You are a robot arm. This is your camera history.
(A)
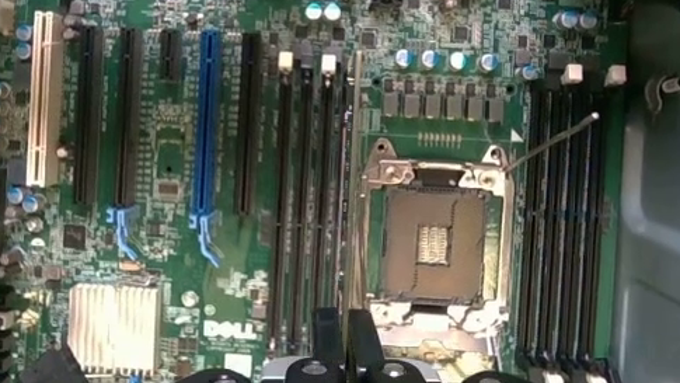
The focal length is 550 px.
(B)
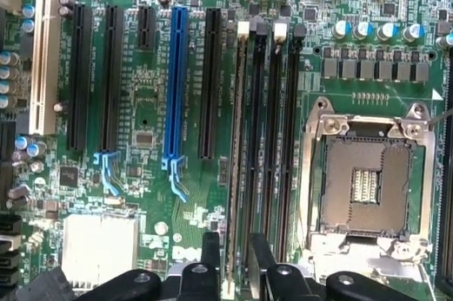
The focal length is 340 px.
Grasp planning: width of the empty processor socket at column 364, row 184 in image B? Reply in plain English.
4.9cm or so.
